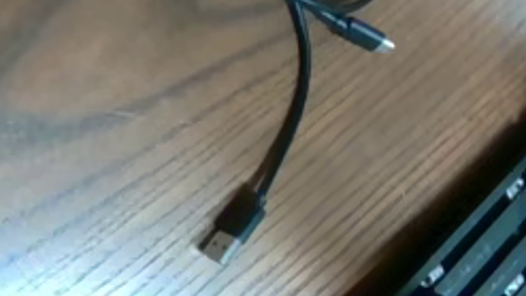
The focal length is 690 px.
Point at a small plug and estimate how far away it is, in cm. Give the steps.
Pixel: (239, 216)
Opposite edges: (210, 256), (256, 195)
Span in pixels = sqrt((256 - 210)**2 + (256 - 195)**2) = 76 px
Physical span ~ 3.3 cm
Distance = focal length * physical span / span in pixels = 690 * 3.3 / 76 = 30.0 cm
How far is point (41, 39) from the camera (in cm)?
27.3
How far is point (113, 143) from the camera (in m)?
0.28
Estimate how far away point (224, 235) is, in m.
0.30
